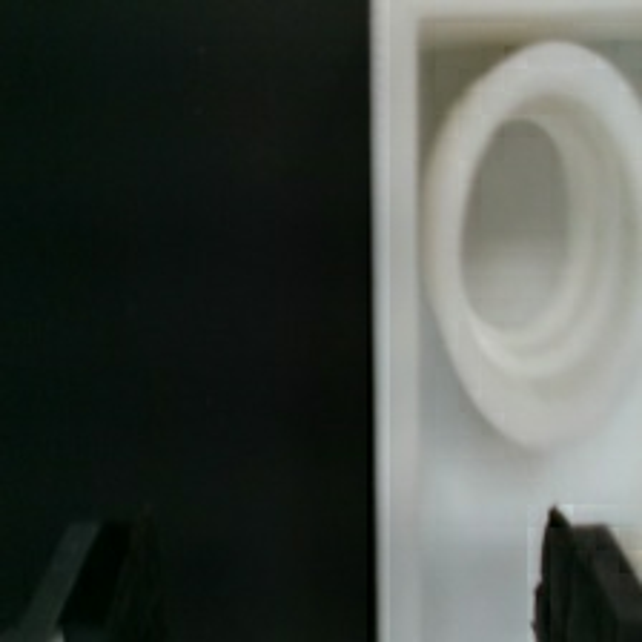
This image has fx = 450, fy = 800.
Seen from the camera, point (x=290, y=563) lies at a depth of 103 mm.
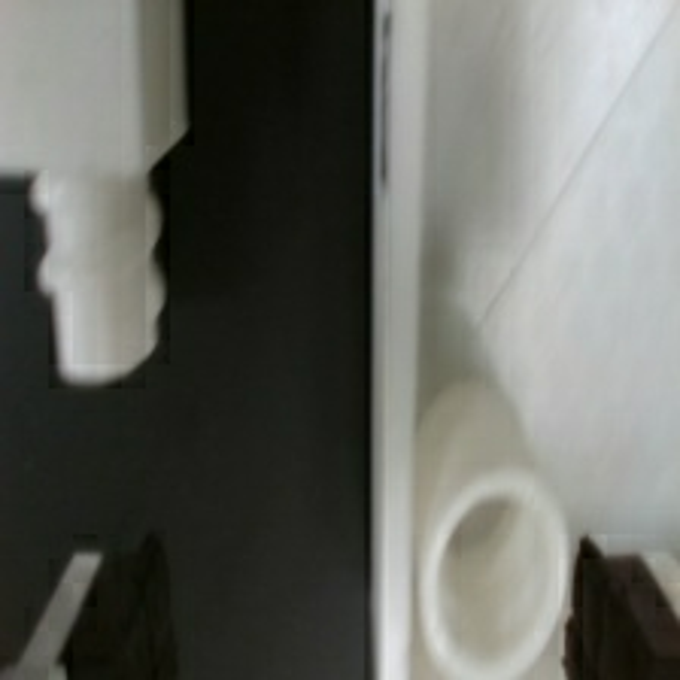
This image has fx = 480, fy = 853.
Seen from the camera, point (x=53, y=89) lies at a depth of 87 mm.
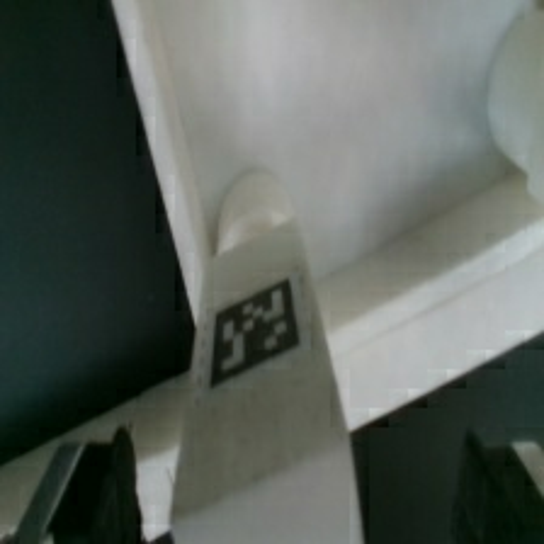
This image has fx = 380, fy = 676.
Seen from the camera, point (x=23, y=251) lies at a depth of 153 mm.
